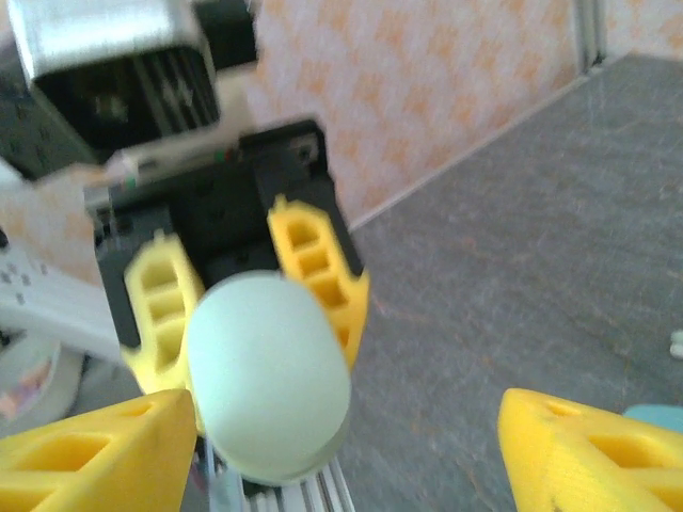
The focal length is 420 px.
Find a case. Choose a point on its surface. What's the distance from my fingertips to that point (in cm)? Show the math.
Where the fingertips would meet: pixel (347, 409), depth ≈ 9.3 cm
Case: pixel (268, 373), depth ≈ 10.8 cm
Ahead = object depth - fingertip depth = 10.8 - 9.3 = 1.5 cm
Right of the fingertips ≈ -2.0 cm
Down from the fingertips ≈ -0.4 cm
Total distance = √(ahead² + right² + down²) = √(1.5² + (-2.0)² + (-0.4)²) = 2.5 cm
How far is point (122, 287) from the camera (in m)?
0.14
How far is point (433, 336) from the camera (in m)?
0.48
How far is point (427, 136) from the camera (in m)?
0.76
